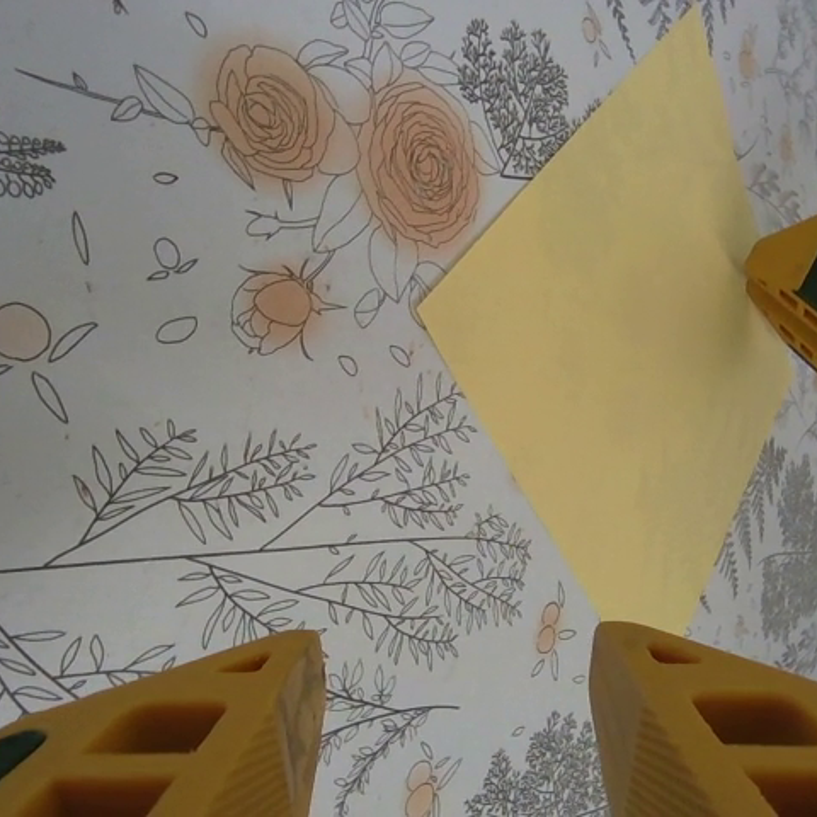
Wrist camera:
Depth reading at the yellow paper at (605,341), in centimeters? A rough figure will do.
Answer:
Approx. 23 cm
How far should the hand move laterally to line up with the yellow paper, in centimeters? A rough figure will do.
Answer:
Right: 5 cm
